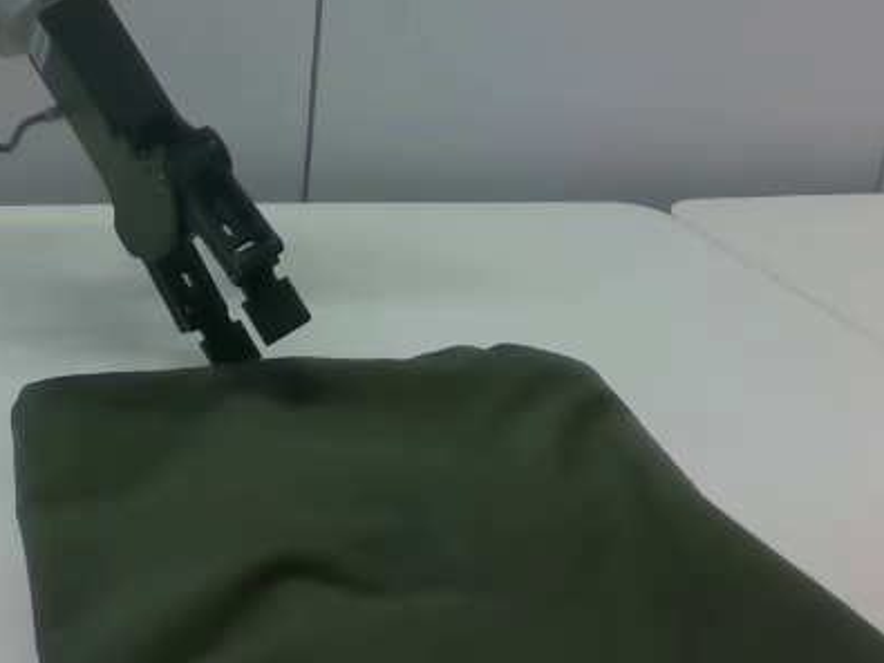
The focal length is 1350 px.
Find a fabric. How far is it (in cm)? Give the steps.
Pixel: (359, 601)
Edge pixels: (34, 594), (826, 594)
Size in the image = 826 - 34 = 792 px
Real size: about 23.7 cm
Distance = focal length * real size / size in the image = 1350 * 23.7 / 792 = 40.4 cm
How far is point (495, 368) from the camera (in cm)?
55.4
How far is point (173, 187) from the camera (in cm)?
51.3
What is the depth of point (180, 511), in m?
0.442
